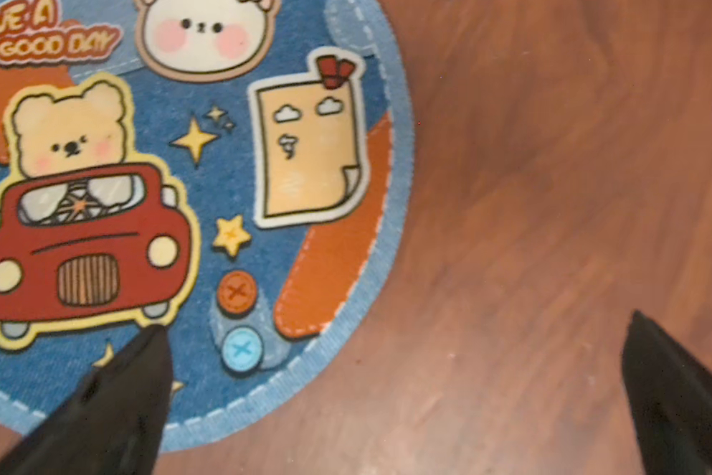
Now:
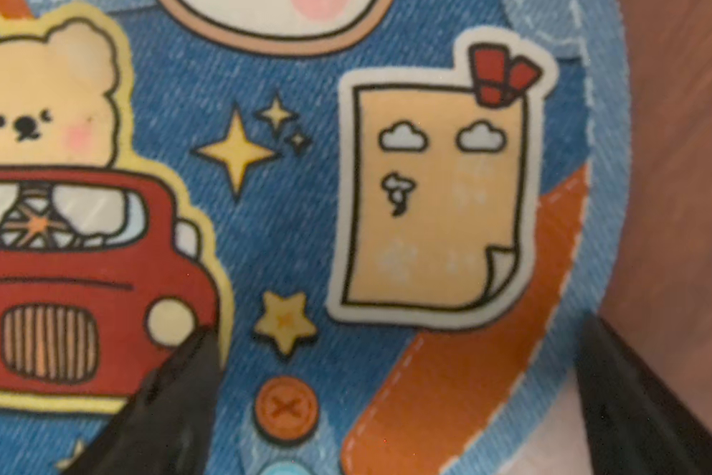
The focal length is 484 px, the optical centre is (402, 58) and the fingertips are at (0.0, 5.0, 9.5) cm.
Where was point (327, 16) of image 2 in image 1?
[237, 56]
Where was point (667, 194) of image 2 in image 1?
[436, 119]
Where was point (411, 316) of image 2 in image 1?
[305, 217]
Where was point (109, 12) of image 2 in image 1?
[118, 74]
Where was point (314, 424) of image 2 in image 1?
[255, 298]
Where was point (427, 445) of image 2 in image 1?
[325, 298]
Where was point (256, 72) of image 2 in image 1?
[202, 92]
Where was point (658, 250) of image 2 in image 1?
[438, 152]
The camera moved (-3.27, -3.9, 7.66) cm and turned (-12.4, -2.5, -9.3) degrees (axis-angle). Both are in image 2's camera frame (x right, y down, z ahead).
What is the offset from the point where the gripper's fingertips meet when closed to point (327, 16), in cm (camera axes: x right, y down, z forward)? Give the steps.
Same point in image 1: (237, 56)
Lens distortion: small
Corrected for the turn = (237, 56) rotated by (12.4, 2.5, 9.3) degrees = (267, -75)
Shift in y = -75 − 16 = -91 px
Pixels from centre = -75 − 58 = -133 px
Depth = (focal length × move down − pixels from centre × move ahead) ÷ shift = (484 × (-3.9) − (-133) × 7.66) ÷ (-91) = (-1887.6 − (-1018.78)) ÷ (-91) = -868.82 ÷ (-91) = 9.5 cm
Right of the camera = (x − centre x) × depth ÷ focal length = (327 − 402) × 9.5 ÷ 484 = -1.5 cm
Down from the camera = (y − centre y) × depth ÷ focal length = (16 − 58) × 9.5 ÷ 484 = -0.8 cm
Offset = (right, down, depth) − fingertips = (-1.5, -0.8, 9.5) − (0.0, 5.0, 9.5) = (-1.5, -5.8, 0.0) cm
Between the fingers? no
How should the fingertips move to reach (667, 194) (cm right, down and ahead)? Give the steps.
Same point in image 1: (436, 119)
Lens distortion: small
Corrected for the turn = (436, 119) rotated by (12.4, 2.5, 9.3) degrees = (455, 21)
Shift in x = 455 − 667 = -212 px
Pixels from centre = 455 − 402 = 53 px
Depth = (focal length × move right − pixels from centre × move ahead) ÷ shift = (484 × (-3.27) − 53 × 7.66) ÷ (-212) = (-1582.68 − 405.98) ÷ (-212) = -1988.66 ÷ (-212) = 9.4 cm
Right of the camera = (x − centre x) × depth ÷ focal length = (667 − 402) × 9.4 ÷ 484 = 5.1 cm
Down from the camera = (y − centre y) × depth ÷ focal length = (194 − 58) × 9.4 ÷ 484 = 2.6 cm
Offset = (right, down, depth) − fingertips = (5.1, 2.6, 9.4) − (0.0, 5.0, 9.5) = (5.1, -2.4, -0.1) cm
Between the fingers? no
